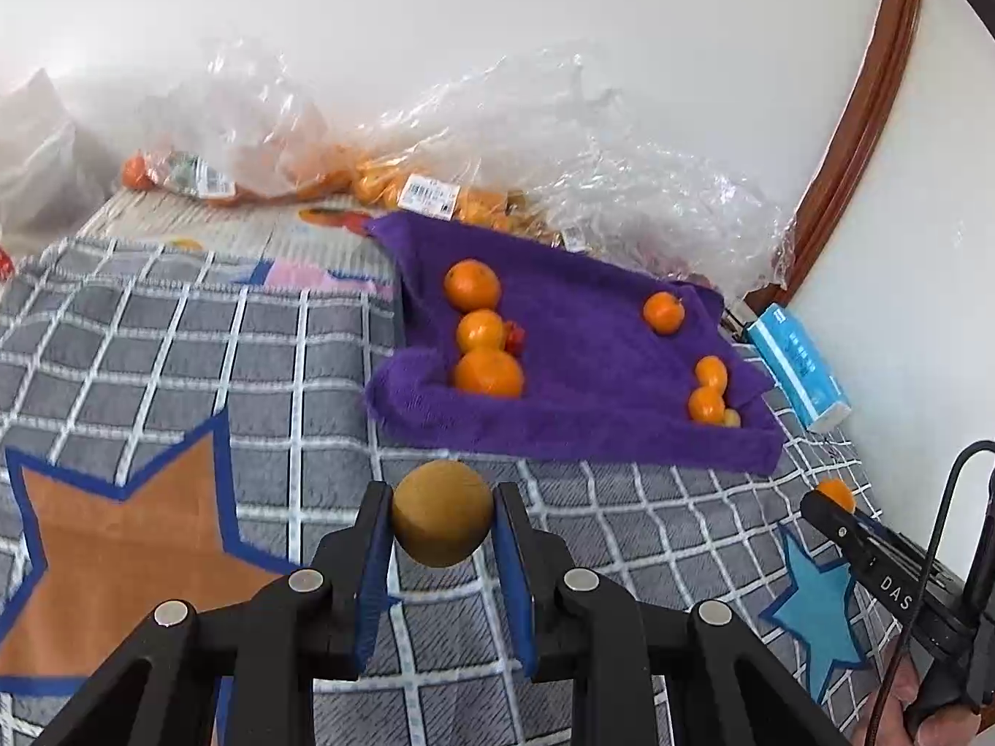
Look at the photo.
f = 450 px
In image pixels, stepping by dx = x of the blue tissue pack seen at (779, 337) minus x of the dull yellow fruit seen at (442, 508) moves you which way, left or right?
right
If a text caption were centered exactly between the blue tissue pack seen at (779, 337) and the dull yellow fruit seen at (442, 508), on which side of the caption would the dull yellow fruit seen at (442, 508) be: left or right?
left
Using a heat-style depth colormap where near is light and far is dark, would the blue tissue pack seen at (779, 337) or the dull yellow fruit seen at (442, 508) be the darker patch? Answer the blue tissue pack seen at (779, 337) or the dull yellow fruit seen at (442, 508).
the blue tissue pack
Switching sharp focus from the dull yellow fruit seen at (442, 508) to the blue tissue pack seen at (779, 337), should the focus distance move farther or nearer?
farther
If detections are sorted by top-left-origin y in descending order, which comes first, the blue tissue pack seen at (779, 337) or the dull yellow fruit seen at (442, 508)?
the dull yellow fruit
